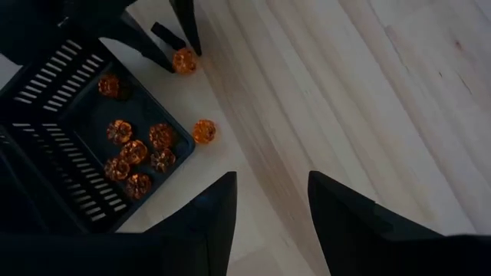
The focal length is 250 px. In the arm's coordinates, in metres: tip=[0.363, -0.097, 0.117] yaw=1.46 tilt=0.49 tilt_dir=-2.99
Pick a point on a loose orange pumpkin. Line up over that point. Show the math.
Loose orange pumpkin: pixel (184, 59)
Going straight down, the gripper lands at: (277, 176)
Offset right in the picture ≈ -0.088 m
Offset up in the picture ≈ 0.111 m
Picture right, in the arm's axes = (cos(yaw), sin(yaw)) = (cos(1.46), sin(1.46)) = (0.111, 0.994)
Picture up, in the arm's axes = (-sin(yaw), cos(yaw)) = (-0.994, 0.111)
Move = offset right × picture right + offset up × picture up = -0.088 × (0.111, 0.994) + 0.111 × (-0.994, 0.111) = (-0.120, -0.075) m
Target = tip + move = (0.363, -0.097) + (-0.120, -0.075) = (0.243, -0.172) m
Length of the move = √((-0.120)² + (-0.075)²) = 0.142 m
Already lined up (within 0.02 m)? 0.142 ≥ 0.02, so no
